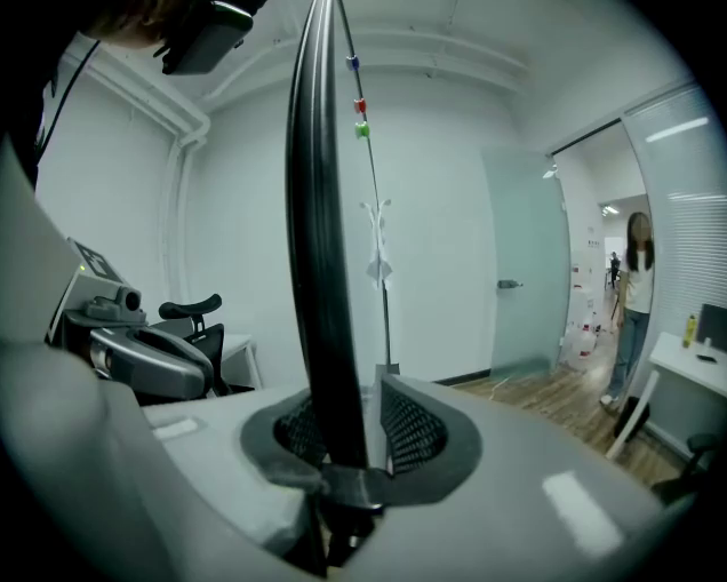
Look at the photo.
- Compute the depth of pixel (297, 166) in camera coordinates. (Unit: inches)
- Looks like 2.2 inches.
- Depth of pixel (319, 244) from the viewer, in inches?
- Maybe 2.3 inches.
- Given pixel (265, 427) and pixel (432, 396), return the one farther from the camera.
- Pixel (432, 396) is more distant.
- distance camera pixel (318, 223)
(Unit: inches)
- About 2.3 inches.
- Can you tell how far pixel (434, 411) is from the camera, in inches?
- The depth is 2.4 inches.
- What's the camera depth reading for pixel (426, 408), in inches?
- It's roughly 2.5 inches from the lens.
